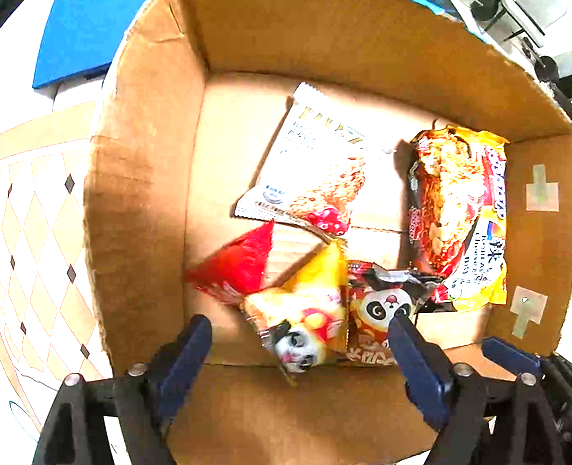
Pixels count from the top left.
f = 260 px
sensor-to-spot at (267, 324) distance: 14.2 cm
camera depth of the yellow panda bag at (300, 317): 14.6 cm
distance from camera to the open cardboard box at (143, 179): 10.9 cm
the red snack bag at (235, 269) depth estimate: 15.1 cm
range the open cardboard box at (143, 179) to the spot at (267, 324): 10.3 cm
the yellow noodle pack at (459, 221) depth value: 16.0 cm
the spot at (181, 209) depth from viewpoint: 16.4 cm
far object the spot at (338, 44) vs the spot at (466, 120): the spot at (466, 120)
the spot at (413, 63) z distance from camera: 12.8 cm
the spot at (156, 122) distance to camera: 11.0 cm
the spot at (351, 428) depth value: 12.1 cm
